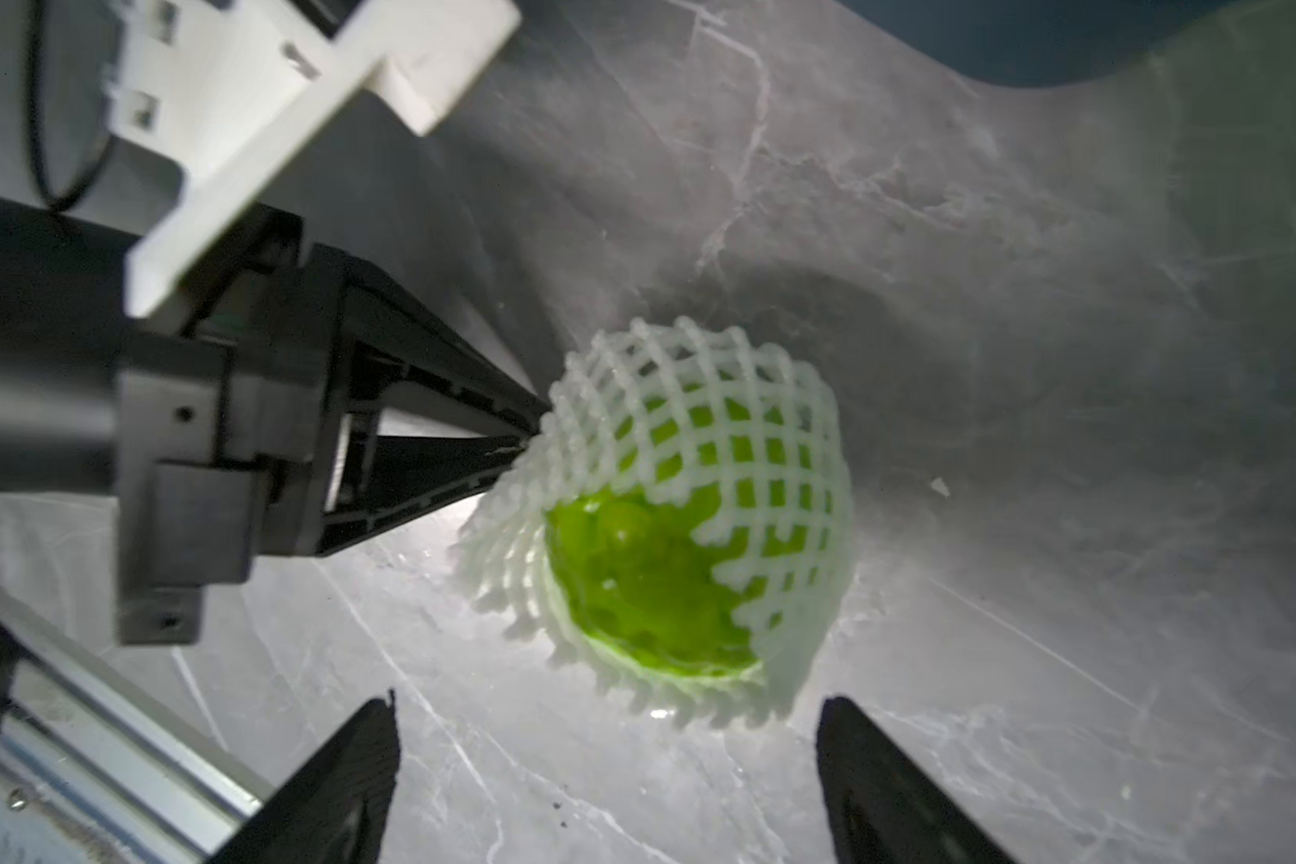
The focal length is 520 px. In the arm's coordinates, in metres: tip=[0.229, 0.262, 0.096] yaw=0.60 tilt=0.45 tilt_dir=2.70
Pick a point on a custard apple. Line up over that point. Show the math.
Custard apple: pixel (636, 580)
Spot straight below the gripper: (655, 566)
Gap right in the picture ≈ 0.005 m (measured in the arm's xy plane; from this camera angle, the point appears left of the landing spot)
Gap up in the picture ≈ 0.020 m (measured in the arm's xy plane; from this camera angle, the point appears below the landing spot)
Picture right, in the arm's axes = (cos(yaw), sin(yaw)) = (cos(0.60), sin(0.60)) = (0.825, 0.565)
Picture up, in the arm's axes = (-sin(yaw), cos(yaw)) = (-0.565, 0.825)
Move = gap right * picture right + gap up * picture up = 0.005 * (0.825, 0.565) + 0.020 * (-0.565, 0.825) = (-0.007, 0.019) m
Target = tip + move = (0.229, 0.262) + (-0.007, 0.019) = (0.222, 0.281) m
Distance to move = sqrt((-0.007)^2 + 0.019^2) = 0.02025 m
Lined up before moving (within 0.02 m)? 0.02025 >= 0.02, so no
